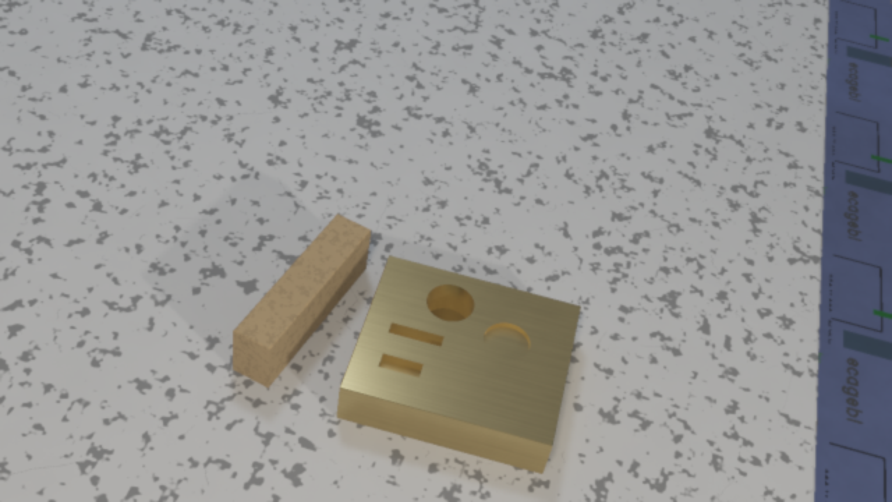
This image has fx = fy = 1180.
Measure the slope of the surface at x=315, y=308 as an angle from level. About 90 deg.
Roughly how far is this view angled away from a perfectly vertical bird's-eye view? About 43 deg.
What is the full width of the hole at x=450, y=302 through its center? About 30mm.
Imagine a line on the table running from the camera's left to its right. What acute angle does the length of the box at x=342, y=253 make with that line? About 62 deg.
